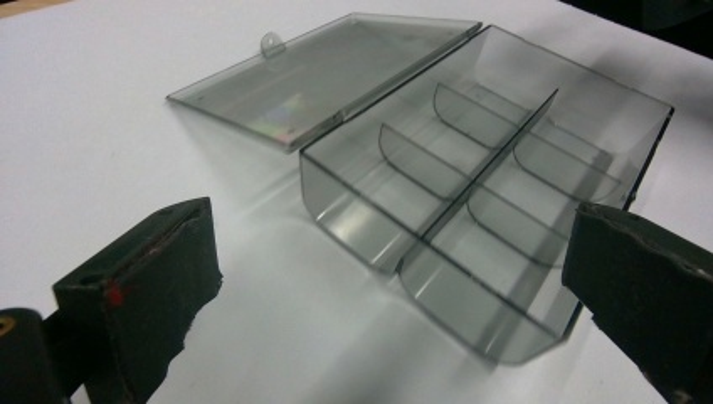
Between point <439, 278> and point <532, 169>, the one that lies farther from the camera is point <532, 169>.
Between point <547, 335> and point <626, 243>, the one that lies farther from the camera is point <547, 335>.
Between point <290, 202> and point <685, 56>, the one that lies farther from the camera is point <685, 56>.
The depth of point <525, 357> is 13.6 cm.
